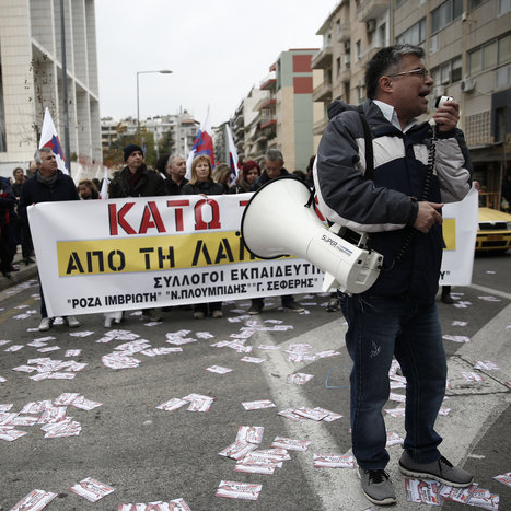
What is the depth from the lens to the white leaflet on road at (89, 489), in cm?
261.7
